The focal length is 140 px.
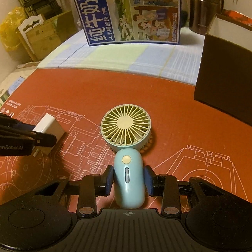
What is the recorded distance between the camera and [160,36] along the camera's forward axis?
33.4cm

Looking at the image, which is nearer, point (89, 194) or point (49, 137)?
point (89, 194)

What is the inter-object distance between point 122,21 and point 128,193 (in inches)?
15.57

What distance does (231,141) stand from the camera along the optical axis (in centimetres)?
17.5

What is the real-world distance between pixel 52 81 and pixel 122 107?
0.26 m

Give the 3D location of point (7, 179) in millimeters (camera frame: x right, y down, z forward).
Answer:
(-216, 93, 186)

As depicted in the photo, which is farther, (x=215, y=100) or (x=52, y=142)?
(x=215, y=100)

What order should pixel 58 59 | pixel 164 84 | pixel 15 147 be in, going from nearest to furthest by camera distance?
pixel 15 147
pixel 164 84
pixel 58 59

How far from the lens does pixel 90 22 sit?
33.0cm

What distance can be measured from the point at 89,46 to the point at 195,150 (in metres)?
0.42

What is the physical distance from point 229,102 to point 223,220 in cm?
20.1

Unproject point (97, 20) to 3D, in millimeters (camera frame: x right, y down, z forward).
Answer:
(-81, -295, 324)

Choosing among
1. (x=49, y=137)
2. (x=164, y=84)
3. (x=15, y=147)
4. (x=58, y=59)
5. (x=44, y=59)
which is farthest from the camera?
(x=44, y=59)

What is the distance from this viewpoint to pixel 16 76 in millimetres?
1062

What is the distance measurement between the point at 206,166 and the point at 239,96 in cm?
11.5

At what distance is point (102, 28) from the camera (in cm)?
34.7

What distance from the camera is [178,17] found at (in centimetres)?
27.2

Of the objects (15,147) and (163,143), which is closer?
(15,147)

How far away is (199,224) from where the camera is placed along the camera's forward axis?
4.3 centimetres

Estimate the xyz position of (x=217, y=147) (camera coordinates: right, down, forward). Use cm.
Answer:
(12.7, 2.8, 17.4)

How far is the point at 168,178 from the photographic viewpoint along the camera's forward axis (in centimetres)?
9.0

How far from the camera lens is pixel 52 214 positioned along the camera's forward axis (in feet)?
0.16

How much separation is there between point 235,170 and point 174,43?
34.8cm
